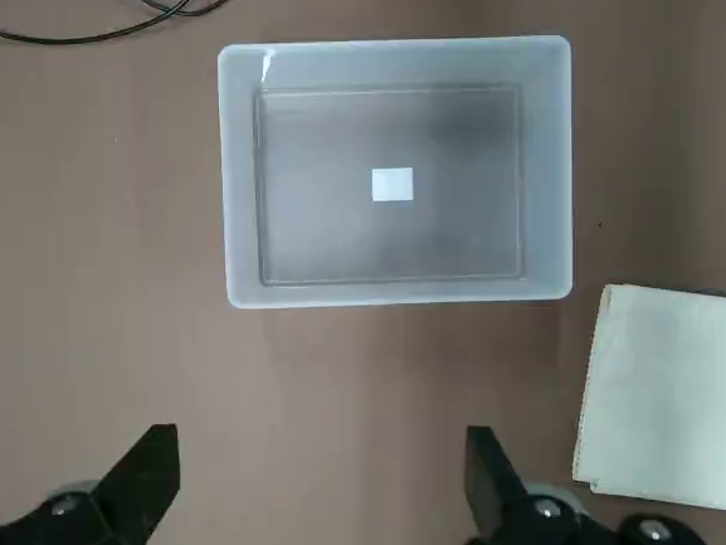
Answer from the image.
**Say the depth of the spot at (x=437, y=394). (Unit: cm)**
I'd estimate 56.5 cm.

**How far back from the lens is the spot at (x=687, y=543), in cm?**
8.7 cm.

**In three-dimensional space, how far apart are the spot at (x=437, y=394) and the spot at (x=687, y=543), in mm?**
approx 487 mm

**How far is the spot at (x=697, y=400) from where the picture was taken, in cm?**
The camera is 56.5 cm from the spot at (x=697, y=400).

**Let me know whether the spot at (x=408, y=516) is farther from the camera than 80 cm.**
no

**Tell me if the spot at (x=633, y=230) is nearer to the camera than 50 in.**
yes

